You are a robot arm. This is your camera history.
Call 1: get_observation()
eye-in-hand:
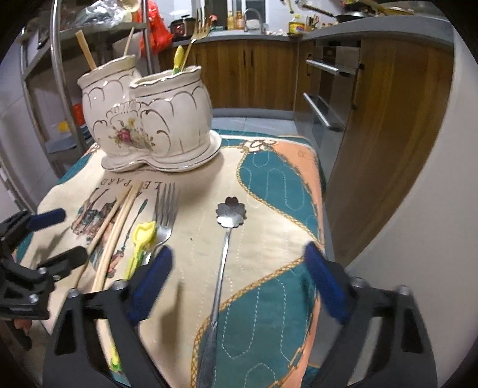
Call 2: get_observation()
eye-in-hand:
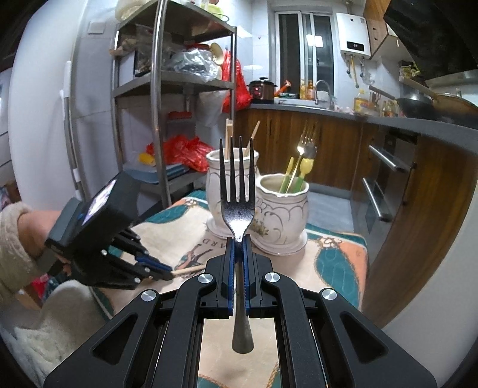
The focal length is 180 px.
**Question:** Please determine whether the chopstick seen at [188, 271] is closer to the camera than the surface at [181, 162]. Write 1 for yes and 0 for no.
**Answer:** 1

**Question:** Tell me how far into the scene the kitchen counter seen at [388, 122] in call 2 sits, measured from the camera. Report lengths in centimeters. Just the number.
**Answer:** 56.7

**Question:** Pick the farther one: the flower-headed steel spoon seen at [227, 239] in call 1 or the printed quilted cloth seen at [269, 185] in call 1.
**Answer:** printed quilted cloth

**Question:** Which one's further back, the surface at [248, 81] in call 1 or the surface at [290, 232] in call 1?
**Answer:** surface at [248, 81] in call 1

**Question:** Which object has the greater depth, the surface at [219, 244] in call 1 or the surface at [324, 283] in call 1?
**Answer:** surface at [219, 244] in call 1

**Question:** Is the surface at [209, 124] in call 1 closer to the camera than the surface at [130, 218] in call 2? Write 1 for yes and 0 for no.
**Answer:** 0

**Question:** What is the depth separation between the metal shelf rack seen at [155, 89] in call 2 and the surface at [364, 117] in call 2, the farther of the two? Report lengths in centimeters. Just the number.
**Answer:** 52.9

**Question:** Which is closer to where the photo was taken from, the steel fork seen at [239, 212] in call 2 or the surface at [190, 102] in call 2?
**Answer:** steel fork seen at [239, 212] in call 2

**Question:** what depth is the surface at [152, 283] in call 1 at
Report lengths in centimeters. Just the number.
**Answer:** 7.6

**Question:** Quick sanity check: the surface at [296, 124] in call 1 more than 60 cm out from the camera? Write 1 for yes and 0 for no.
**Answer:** 1

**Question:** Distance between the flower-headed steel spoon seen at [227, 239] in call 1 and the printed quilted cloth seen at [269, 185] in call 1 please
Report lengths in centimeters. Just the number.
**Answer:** 7.8

